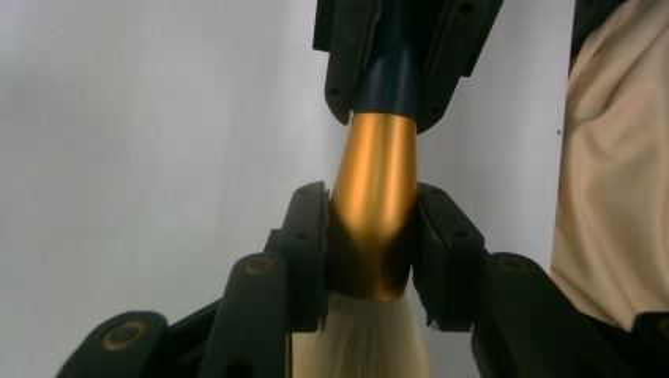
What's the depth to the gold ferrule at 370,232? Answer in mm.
Roughly 74 millimetres
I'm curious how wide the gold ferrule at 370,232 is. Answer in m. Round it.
Roughly 0.02 metres
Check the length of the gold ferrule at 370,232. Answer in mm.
Roughly 40 millimetres
